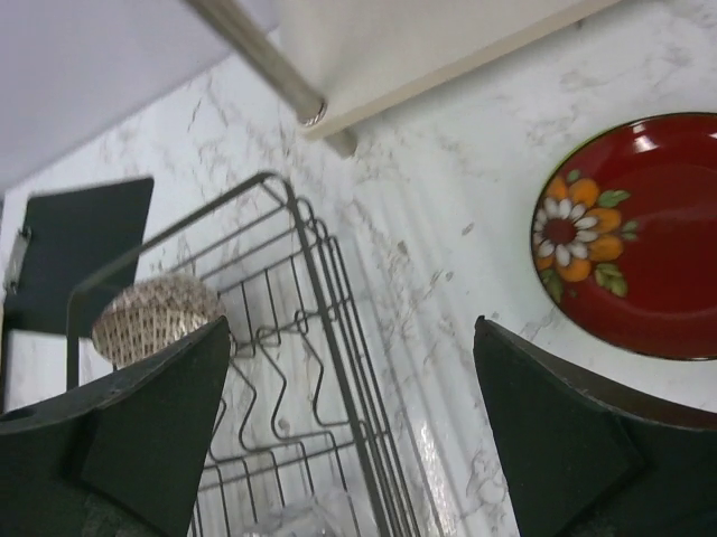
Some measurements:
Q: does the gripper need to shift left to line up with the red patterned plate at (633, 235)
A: Nope
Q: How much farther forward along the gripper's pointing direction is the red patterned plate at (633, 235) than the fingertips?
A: 11.9 cm
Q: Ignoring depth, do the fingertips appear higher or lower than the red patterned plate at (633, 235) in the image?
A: Lower
